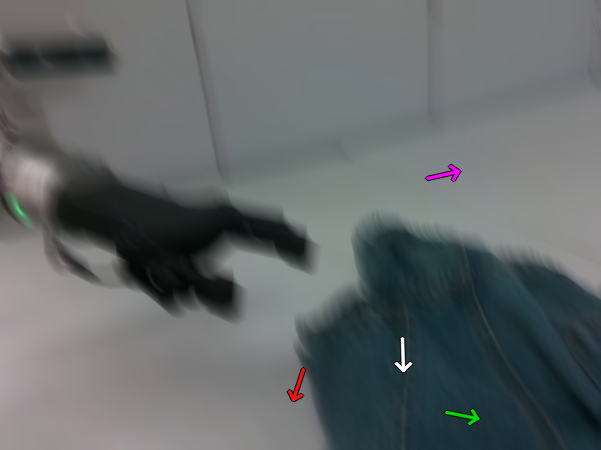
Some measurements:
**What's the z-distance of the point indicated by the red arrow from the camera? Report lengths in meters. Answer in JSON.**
{"answer_m": 0.392}

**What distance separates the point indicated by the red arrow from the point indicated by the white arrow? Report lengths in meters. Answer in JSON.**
{"answer_m": 0.080}

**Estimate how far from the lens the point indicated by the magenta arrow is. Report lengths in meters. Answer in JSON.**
{"answer_m": 0.776}

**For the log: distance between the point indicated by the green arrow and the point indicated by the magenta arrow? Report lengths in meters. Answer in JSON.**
{"answer_m": 0.491}

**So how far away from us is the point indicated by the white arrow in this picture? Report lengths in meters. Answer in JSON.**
{"answer_m": 0.368}

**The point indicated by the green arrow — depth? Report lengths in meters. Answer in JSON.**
{"answer_m": 0.335}

